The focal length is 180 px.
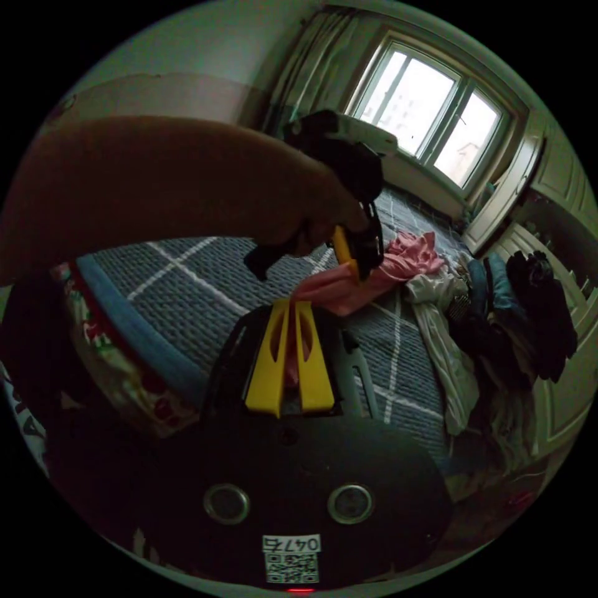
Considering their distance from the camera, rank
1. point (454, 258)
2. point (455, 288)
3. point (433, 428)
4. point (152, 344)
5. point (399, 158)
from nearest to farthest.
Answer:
point (152, 344), point (433, 428), point (455, 288), point (454, 258), point (399, 158)

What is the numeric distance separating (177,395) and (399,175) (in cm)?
207.0

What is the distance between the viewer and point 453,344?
28.6 centimetres

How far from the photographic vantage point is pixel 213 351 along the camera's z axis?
0.557 ft

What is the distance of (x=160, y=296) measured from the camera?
7.03 inches

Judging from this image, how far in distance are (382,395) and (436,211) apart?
206.7 cm

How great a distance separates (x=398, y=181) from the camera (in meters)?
1.324

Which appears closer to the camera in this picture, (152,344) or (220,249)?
(152,344)

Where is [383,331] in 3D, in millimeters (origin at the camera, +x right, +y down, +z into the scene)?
(140, 48, 277)

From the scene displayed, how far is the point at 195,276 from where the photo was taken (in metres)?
0.214

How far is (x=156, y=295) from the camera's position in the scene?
177mm

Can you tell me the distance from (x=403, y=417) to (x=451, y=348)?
0.663ft

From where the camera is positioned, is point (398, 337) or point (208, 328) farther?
point (398, 337)

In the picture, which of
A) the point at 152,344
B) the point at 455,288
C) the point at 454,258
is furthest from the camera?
the point at 454,258

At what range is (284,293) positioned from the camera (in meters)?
0.249

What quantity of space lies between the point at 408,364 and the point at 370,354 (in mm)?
83

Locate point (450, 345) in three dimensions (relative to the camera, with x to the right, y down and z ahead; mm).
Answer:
(317, 88, 284)

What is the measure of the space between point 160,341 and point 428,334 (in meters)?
0.435

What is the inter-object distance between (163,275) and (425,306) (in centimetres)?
49.0

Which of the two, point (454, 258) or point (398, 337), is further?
point (454, 258)

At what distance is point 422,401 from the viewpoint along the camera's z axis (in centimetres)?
21.6

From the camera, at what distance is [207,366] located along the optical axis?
6.23 inches

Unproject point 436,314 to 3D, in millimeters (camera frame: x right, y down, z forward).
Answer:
(299, 23, 319)
